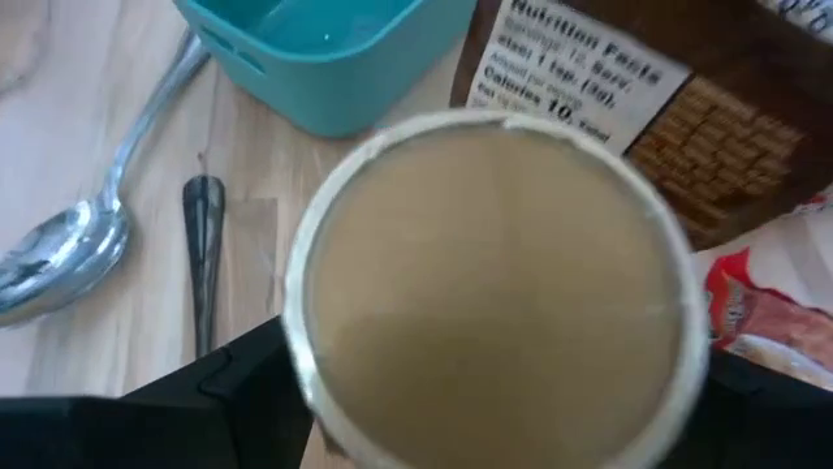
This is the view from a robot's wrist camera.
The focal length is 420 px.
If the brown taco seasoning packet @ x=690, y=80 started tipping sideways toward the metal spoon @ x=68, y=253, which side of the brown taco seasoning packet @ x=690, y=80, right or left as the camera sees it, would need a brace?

left

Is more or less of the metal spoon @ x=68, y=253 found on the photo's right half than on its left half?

less

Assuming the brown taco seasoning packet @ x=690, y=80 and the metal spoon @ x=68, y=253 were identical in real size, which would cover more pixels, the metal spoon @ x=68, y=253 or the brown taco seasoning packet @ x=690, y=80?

the brown taco seasoning packet

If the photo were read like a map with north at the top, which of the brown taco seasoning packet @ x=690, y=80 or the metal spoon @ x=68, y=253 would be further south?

the metal spoon

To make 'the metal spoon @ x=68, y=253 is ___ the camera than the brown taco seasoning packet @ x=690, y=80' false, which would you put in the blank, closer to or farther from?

closer to

